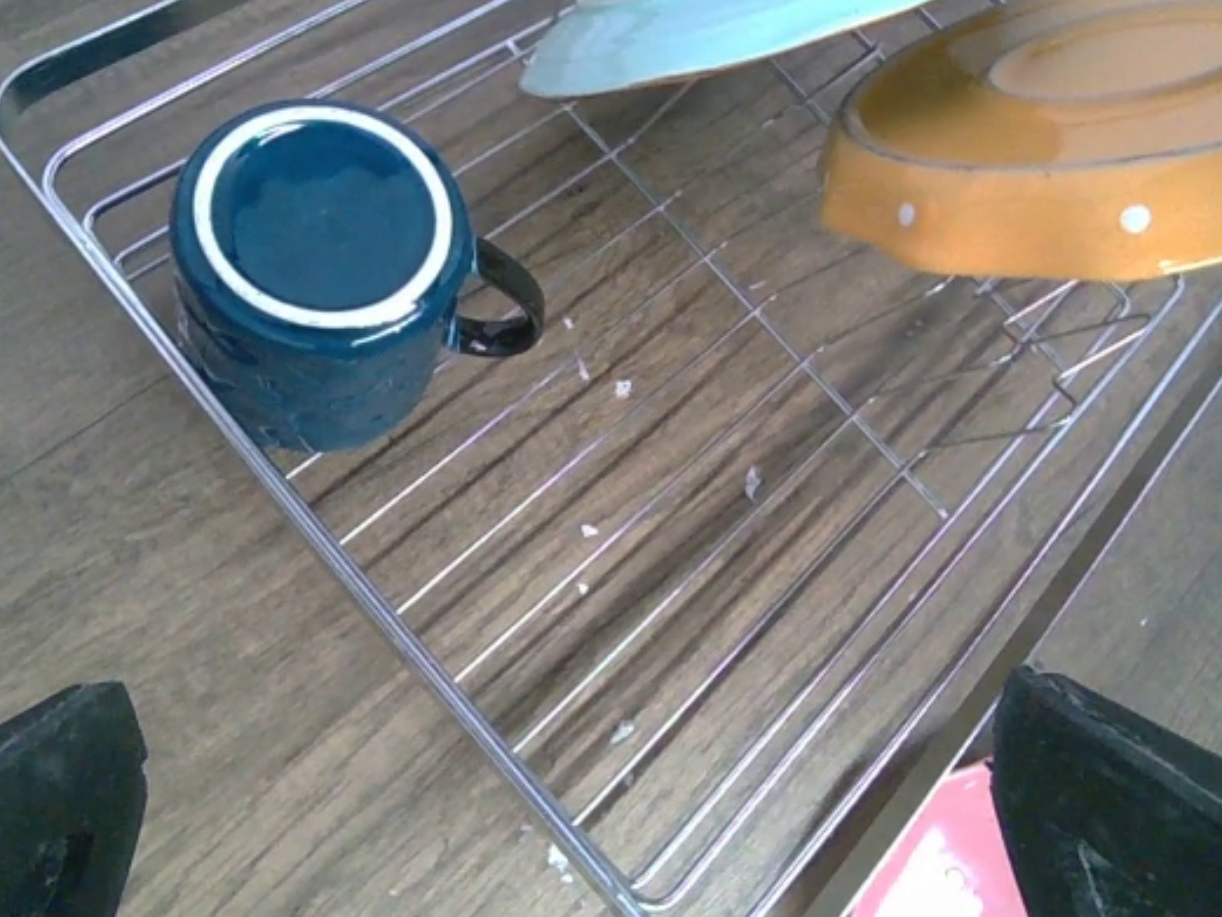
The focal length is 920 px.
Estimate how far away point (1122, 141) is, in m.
0.233
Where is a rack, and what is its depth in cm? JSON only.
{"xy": [763, 542], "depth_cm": 37.8}
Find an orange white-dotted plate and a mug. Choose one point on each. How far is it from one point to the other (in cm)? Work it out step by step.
Orange white-dotted plate: at (1101, 127), depth ~ 24.3 cm
Mug: at (324, 245), depth ~ 25.3 cm
Gap across the image ~ 21.2 cm
Depth gap = 25.3 - 24.3 = 1.0 cm
Total distance = sqrt(gap across the image**2 + depth gap**2) = sqrt(21.2**2 + 1.0**2) = 21.2 cm
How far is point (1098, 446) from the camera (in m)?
0.441
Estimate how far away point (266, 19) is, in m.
0.408
